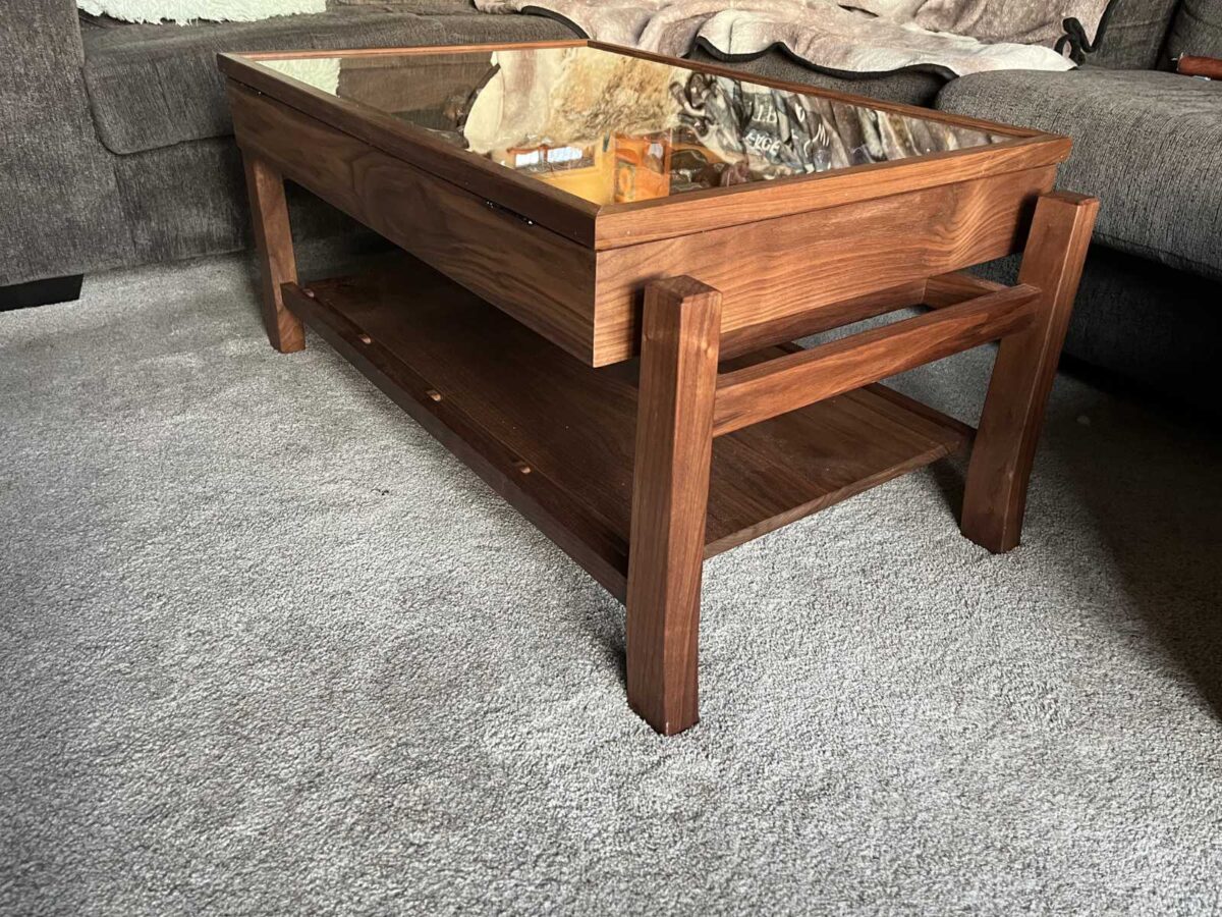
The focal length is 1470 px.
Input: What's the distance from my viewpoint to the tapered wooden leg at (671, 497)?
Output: The depth is 50.0 inches.
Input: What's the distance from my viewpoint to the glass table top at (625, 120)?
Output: The depth is 64.4 inches.
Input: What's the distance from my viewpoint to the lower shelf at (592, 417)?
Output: The depth is 65.1 inches.
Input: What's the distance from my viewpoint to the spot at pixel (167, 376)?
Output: The depth is 78.9 inches.
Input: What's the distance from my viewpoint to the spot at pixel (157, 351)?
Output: The depth is 82.2 inches.
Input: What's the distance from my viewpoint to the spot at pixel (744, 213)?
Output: The depth is 50.3 inches.
